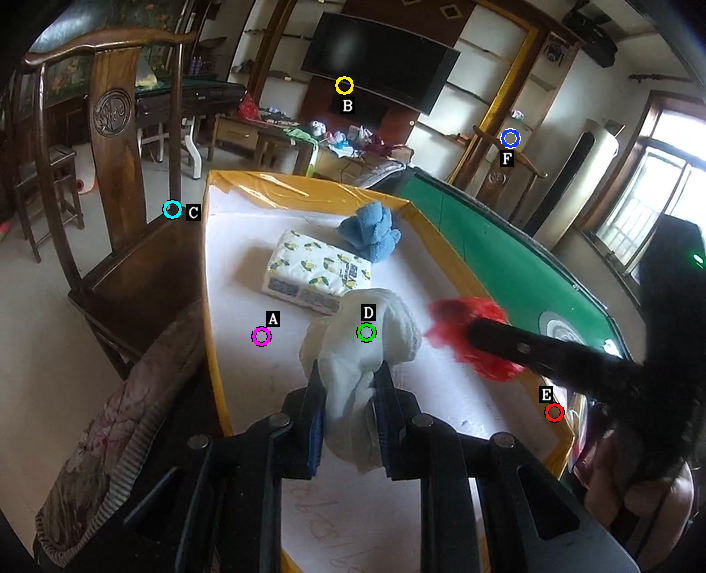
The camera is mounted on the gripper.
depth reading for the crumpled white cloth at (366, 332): 11 centimeters
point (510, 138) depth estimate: 164 centimeters
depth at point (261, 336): 15 centimeters
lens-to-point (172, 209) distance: 59 centimeters
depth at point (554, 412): 17 centimeters
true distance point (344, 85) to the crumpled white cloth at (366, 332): 255 centimeters
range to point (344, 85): 184 centimeters
